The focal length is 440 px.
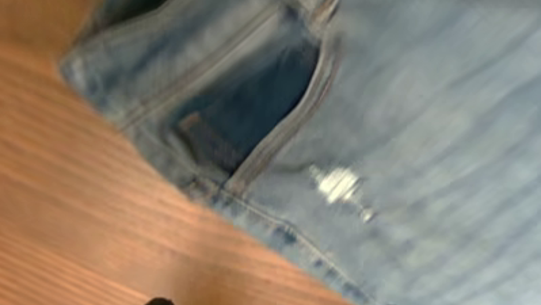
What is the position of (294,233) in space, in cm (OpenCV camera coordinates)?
(1.4, 4.6, 24.6)

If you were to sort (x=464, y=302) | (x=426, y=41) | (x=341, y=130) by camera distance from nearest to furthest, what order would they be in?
(x=426, y=41)
(x=341, y=130)
(x=464, y=302)

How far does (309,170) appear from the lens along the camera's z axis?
0.230m

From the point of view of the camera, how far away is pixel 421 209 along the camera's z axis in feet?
0.770

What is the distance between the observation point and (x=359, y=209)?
0.779 feet

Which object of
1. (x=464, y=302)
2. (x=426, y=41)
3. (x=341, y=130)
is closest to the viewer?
(x=426, y=41)

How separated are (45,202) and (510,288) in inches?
10.74

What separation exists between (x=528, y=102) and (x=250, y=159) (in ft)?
0.452

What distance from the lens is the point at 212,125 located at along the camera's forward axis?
0.223 m

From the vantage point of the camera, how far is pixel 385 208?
23.6 centimetres

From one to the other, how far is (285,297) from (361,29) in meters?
0.162

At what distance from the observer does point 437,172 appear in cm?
22.5

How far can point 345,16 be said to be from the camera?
198mm

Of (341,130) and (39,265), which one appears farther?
(39,265)

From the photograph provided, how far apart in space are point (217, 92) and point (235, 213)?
0.069 meters

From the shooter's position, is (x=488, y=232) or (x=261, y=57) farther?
(x=488, y=232)

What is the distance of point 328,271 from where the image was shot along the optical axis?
0.256 m

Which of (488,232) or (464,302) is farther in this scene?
(464,302)

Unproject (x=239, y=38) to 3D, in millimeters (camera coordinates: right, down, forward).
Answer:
(-14, -52, 205)

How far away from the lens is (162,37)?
0.207 metres

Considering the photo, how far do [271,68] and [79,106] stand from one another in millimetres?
99

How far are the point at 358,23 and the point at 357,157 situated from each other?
0.066 metres

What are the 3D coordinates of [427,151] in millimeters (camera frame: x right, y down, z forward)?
(79, -1, 221)
